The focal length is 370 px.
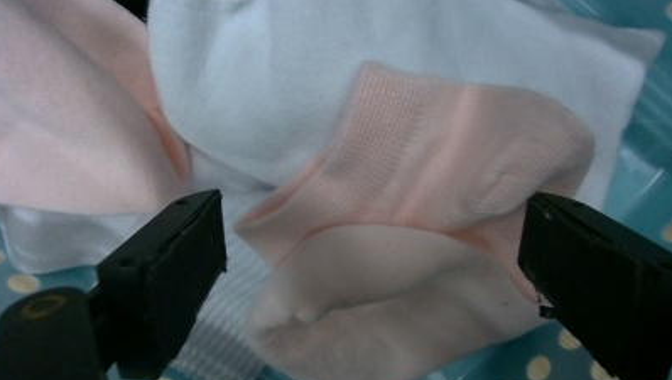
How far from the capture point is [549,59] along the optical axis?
105mm

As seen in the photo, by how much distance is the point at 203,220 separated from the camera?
0.08m

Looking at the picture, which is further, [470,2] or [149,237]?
[470,2]

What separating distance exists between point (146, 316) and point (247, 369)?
0.09m

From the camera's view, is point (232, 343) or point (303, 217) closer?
point (303, 217)

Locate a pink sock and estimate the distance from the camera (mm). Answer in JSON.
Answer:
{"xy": [421, 237], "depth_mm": 106}

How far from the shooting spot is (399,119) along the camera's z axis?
0.10 m

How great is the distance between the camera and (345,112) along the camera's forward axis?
0.10m

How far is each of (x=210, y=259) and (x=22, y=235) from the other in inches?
3.34

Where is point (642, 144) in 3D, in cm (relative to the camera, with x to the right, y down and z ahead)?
(10.5, -1.6, 12.4)

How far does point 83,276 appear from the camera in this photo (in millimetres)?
138

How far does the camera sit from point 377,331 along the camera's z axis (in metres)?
0.12

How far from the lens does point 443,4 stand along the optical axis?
0.331ft

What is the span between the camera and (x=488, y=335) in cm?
12.2

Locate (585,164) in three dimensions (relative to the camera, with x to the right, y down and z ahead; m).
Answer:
(0.067, -0.007, 0.097)

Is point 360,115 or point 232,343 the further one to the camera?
point 232,343

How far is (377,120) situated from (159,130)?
6.5 centimetres

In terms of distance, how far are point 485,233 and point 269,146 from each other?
0.224 feet
